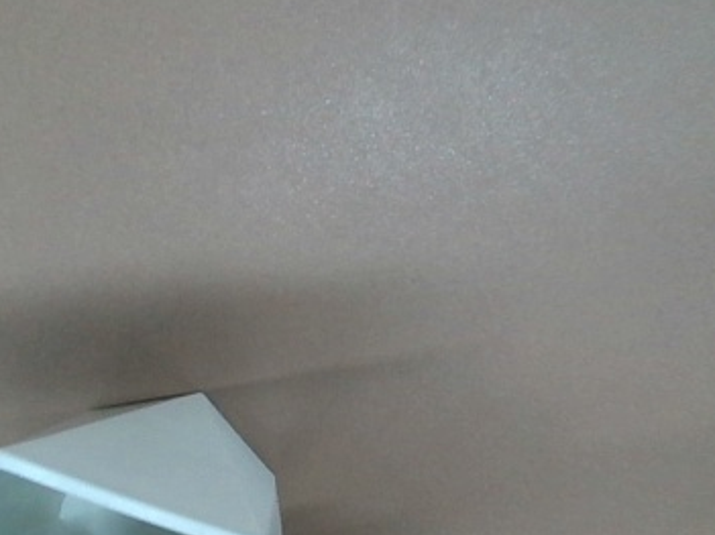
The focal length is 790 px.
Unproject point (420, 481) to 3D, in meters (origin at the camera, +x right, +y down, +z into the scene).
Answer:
(0.018, 0.061, 0.221)

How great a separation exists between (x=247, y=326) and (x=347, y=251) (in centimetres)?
3.4

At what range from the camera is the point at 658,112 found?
21.8 centimetres

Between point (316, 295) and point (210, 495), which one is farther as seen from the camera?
point (316, 295)

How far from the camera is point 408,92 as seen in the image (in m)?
0.214

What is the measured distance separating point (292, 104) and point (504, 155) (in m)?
0.058

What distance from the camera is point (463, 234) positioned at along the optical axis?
21.7 centimetres

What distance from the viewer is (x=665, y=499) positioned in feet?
0.740

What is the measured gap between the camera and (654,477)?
22.5 centimetres

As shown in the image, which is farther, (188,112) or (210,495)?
(188,112)

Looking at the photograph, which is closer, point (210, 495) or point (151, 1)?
point (210, 495)

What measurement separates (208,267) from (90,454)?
3.12 inches

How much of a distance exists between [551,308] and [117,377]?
0.399 ft

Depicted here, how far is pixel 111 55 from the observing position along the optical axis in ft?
0.685

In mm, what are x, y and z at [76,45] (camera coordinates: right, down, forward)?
(-74, -58, 208)

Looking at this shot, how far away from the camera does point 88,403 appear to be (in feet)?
0.704

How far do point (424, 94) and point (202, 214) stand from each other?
68mm

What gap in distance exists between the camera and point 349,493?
220 millimetres

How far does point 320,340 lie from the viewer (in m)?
0.217

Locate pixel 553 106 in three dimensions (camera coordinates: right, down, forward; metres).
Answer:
(0.052, -0.043, 0.216)

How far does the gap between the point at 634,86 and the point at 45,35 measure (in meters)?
0.157
